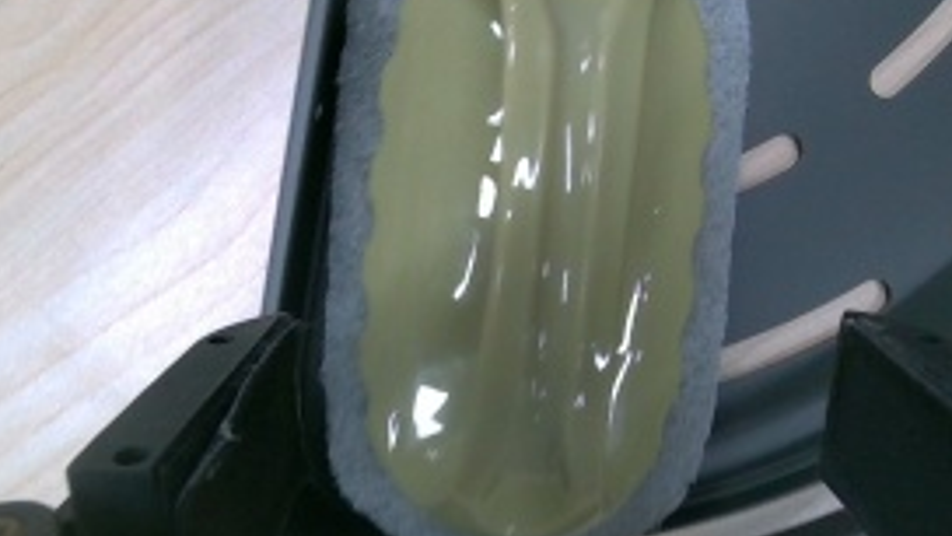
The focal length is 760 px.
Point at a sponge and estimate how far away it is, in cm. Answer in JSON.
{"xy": [544, 64], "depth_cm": 12.2}
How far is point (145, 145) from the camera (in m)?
0.165
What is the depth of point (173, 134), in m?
0.165
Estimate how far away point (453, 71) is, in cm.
12.8
